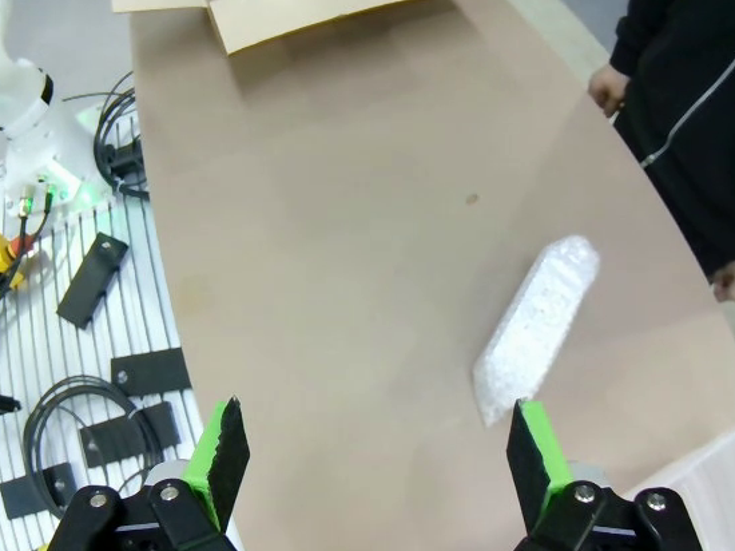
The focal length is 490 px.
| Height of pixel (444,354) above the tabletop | 0 millimeters |
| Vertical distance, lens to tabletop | 475 millimeters |
